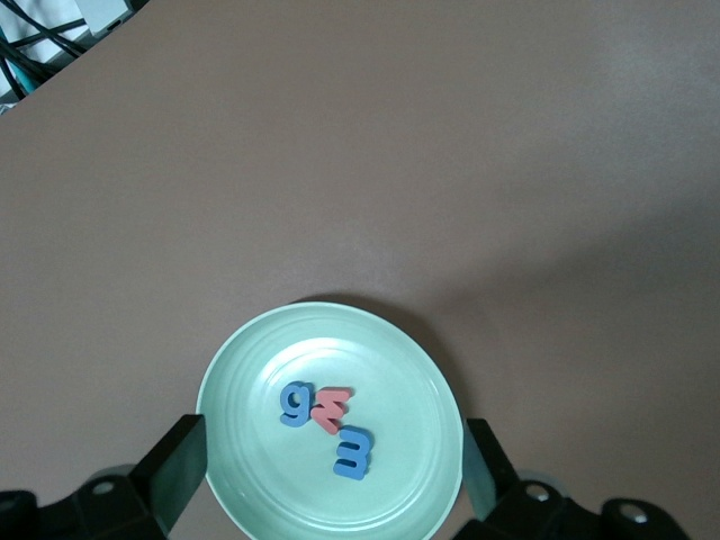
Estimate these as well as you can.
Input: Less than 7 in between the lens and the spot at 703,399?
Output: Nope.
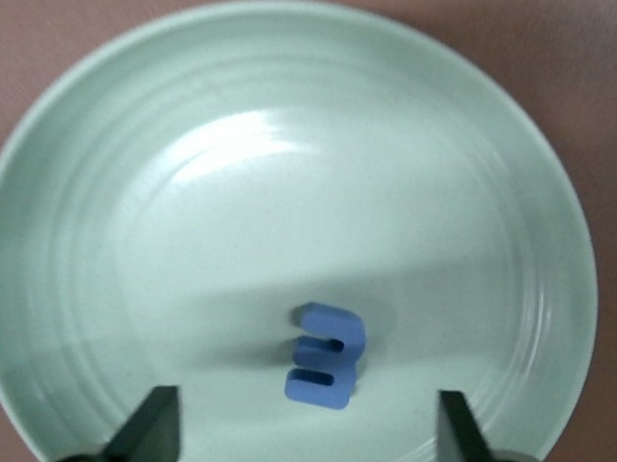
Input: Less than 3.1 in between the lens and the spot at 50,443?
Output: Nope.
